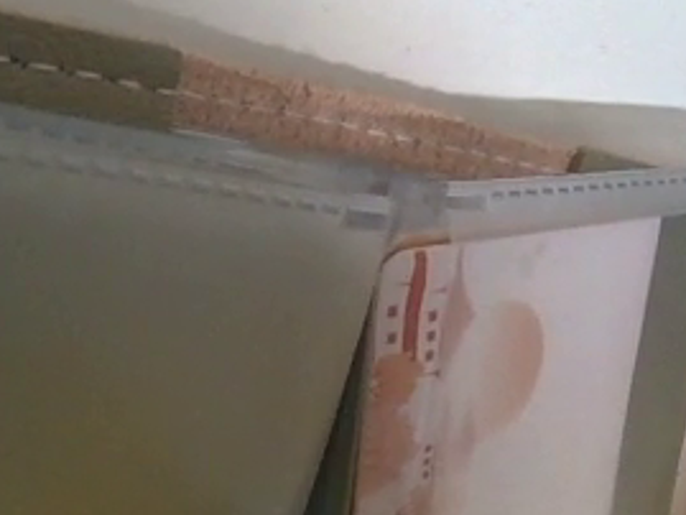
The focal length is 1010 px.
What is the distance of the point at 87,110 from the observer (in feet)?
0.234

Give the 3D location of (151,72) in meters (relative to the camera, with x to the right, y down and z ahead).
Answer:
(-0.014, -0.013, 0.074)

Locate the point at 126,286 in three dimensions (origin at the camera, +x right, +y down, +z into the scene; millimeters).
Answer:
(-14, 2, 68)

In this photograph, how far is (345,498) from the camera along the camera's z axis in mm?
83

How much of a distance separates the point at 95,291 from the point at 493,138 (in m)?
0.044

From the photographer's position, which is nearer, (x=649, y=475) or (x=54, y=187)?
(x=54, y=187)

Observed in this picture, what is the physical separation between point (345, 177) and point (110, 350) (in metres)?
0.023

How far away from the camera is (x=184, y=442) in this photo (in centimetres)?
7.4

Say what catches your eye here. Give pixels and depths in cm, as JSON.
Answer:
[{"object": "white credit card", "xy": [513, 444], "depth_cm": 9.5}]

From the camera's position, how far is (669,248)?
0.338 ft

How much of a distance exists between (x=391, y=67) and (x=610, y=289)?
0.104ft

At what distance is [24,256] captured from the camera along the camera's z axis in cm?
6.4

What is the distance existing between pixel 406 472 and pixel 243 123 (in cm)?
3.2

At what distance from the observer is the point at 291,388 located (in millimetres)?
77

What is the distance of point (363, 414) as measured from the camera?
81mm

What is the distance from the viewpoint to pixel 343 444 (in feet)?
0.269

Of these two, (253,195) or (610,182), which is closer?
(253,195)

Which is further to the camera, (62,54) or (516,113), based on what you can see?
(516,113)
